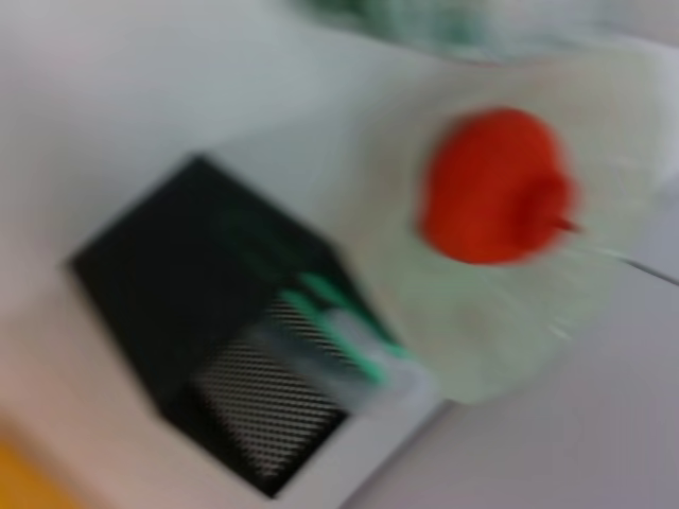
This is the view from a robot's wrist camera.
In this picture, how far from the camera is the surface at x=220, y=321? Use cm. I'd estimate 20.0 cm.
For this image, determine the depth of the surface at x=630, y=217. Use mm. Close to 404 mm.
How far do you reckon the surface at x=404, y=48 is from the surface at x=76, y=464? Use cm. About 24.9 cm apart.
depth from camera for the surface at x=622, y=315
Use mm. That's 470 mm.
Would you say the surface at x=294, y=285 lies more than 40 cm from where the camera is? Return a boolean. False
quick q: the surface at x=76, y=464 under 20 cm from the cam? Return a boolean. False
